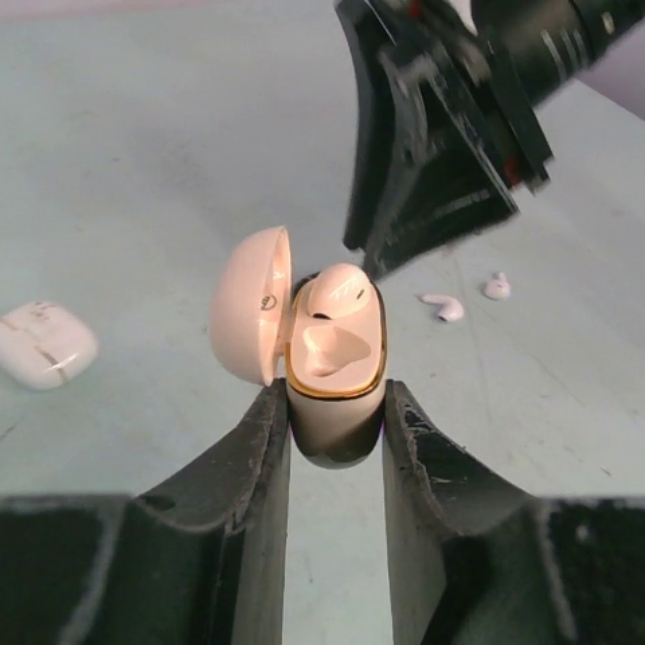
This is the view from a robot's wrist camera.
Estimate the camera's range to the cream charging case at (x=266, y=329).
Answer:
11.7 centimeters
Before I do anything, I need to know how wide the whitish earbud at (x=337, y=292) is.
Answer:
1.5 centimeters
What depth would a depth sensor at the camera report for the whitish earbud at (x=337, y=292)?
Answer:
14.0 centimeters
